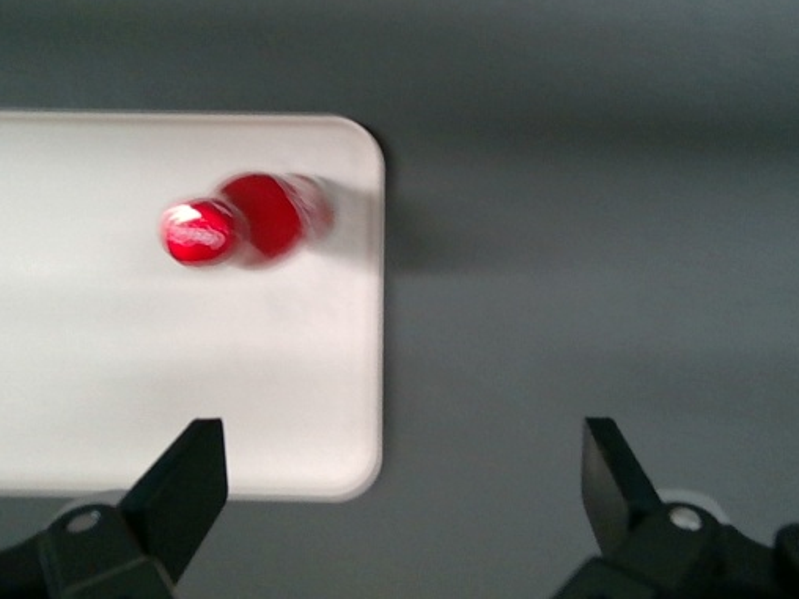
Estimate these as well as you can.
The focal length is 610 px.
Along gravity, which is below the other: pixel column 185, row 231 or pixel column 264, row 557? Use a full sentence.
Of pixel column 185, row 231 and pixel column 264, row 557, pixel column 264, row 557 is lower.
